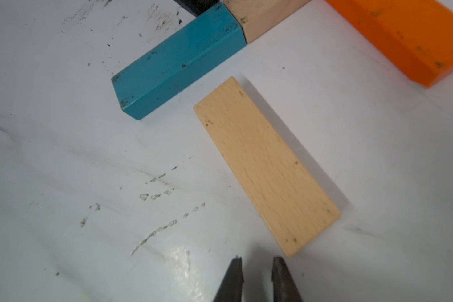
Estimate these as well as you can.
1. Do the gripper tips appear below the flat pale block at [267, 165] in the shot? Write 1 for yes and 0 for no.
1.
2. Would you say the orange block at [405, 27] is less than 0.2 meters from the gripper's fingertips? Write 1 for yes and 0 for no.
1
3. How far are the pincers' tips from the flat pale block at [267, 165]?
That's about 4.6 centimeters.
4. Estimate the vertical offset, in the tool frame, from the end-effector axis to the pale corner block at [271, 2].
The gripper should go 10.9 centimeters up.
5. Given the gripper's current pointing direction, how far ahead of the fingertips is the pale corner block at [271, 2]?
9.0 centimeters in the pointing direction.
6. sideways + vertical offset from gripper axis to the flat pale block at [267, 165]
Shift 0.5 centimeters right and 3.9 centimeters up.
